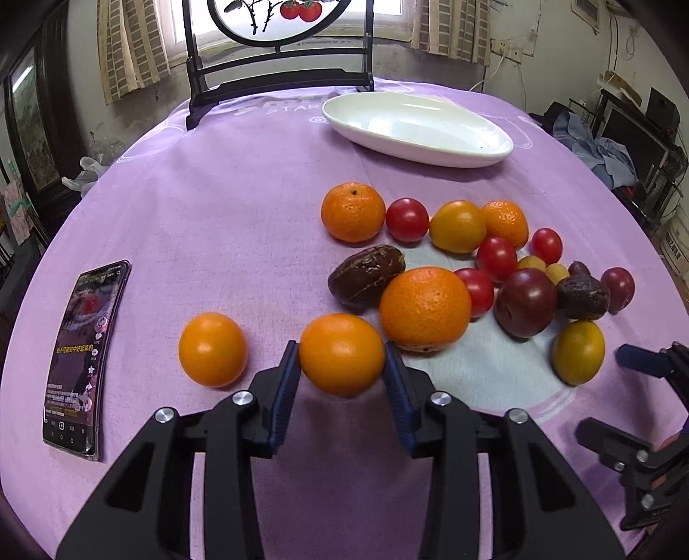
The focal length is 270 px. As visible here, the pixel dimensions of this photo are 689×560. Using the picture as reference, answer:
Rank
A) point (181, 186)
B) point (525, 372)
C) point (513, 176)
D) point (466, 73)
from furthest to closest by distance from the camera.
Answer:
1. point (466, 73)
2. point (513, 176)
3. point (181, 186)
4. point (525, 372)

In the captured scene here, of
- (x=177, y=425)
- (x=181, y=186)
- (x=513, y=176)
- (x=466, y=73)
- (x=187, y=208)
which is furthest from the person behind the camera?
(x=466, y=73)

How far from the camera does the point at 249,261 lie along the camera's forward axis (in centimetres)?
17.0

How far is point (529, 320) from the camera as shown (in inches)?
4.54

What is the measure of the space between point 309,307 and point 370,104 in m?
0.35

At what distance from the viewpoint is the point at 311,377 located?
0.343 feet

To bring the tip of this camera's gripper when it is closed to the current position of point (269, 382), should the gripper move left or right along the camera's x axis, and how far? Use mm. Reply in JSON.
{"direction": "left", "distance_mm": 25}

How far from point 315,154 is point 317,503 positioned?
0.29 meters

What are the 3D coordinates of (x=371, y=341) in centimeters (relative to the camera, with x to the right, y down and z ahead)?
(1.3, 2.3, 10.6)

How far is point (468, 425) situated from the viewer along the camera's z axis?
0.202 ft

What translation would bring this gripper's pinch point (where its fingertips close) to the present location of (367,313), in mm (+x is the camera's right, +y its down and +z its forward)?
(15, -18, 17)

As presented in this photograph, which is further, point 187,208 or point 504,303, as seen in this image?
point 187,208

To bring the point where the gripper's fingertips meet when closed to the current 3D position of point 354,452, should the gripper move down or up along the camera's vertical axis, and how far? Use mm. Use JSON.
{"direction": "down", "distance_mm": 42}

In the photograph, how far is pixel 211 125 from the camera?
0.34 m

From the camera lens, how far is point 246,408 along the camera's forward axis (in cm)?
7.2

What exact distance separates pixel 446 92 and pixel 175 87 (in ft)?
3.56

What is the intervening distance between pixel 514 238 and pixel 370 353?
13.6cm

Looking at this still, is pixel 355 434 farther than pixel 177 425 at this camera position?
Yes

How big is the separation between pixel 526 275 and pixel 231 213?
0.22 m

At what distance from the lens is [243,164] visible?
251mm

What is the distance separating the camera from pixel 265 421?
0.07m

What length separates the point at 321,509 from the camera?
0.280 ft

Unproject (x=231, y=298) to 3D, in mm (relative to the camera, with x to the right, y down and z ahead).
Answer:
(-67, 9, 153)

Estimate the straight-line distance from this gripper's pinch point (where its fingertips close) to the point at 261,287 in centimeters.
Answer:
6.4

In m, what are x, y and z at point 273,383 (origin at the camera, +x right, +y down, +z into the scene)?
(-0.024, 0.035, 0.087)

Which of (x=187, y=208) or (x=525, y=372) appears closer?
(x=525, y=372)

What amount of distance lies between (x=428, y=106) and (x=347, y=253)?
35.3 centimetres
